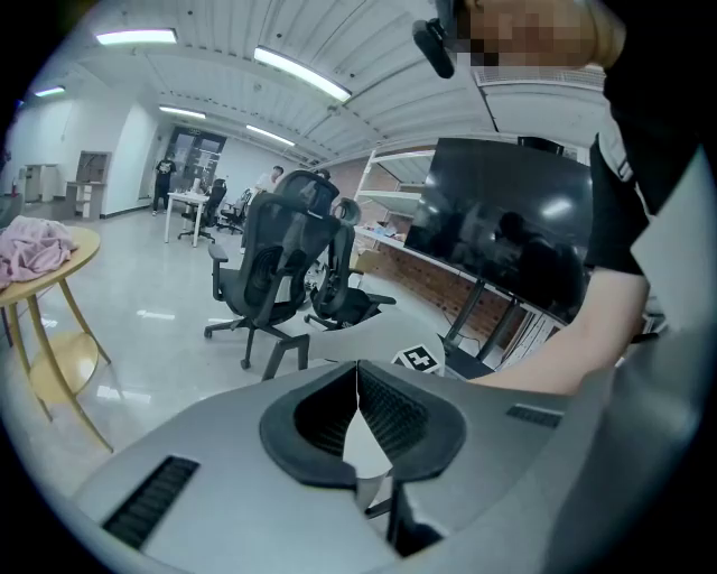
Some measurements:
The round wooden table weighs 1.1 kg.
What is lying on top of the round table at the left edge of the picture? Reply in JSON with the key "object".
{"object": "crumpled pink cloth"}
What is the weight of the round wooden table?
1.1 kg
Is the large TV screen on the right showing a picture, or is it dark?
The large screen is dark, showing only reflections.
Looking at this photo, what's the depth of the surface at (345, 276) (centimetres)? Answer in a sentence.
That's 103.3 centimetres.
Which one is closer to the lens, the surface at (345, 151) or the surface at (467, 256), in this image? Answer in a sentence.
The surface at (467, 256) is nearer.
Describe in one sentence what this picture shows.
A fisheye view from a gripper shows a bright office with black swivel chairs, a large dark screen, a round wooden table on the left and a few people in the background.
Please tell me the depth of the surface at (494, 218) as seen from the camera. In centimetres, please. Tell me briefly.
Somewhere near 60.8 centimetres.
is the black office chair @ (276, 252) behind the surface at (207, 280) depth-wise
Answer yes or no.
No
